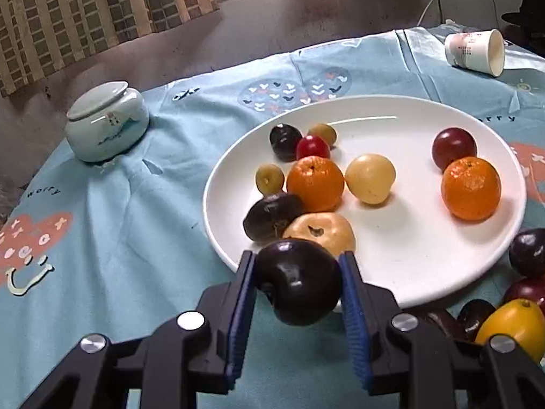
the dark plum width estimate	2.7 centimeters
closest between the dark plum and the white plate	the dark plum
